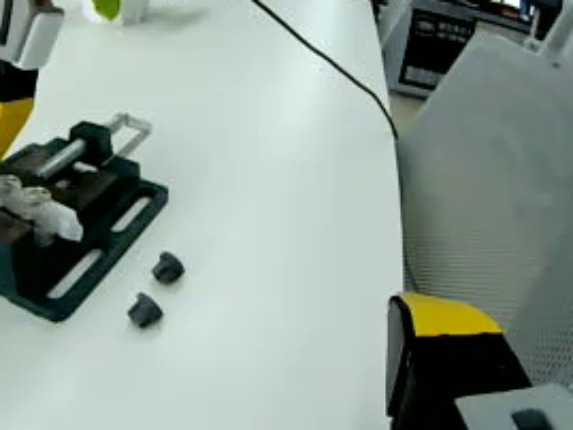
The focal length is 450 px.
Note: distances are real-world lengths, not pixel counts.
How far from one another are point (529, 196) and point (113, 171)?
1.024 ft

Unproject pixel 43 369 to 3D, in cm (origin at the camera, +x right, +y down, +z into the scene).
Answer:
(-11.5, 8.6, 19.7)

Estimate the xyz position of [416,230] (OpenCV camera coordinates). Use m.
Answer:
(0.118, 0.018, 0.396)

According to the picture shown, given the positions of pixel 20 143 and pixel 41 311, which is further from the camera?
pixel 20 143

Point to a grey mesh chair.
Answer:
(527, 211)

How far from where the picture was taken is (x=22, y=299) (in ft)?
0.72

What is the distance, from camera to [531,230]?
0.28 metres

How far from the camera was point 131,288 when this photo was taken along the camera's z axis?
261 mm

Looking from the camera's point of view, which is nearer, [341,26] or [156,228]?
[156,228]

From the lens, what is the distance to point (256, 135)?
47.4 cm

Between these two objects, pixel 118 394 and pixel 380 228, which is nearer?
pixel 118 394

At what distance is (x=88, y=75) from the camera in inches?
20.47

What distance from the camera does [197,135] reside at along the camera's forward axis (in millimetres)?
445

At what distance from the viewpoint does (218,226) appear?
0.33m

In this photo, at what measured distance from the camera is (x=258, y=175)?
40.5 cm

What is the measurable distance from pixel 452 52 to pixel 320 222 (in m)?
2.93

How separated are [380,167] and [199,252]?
9.39 inches

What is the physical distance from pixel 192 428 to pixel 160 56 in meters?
0.58

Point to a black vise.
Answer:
[90, 241]
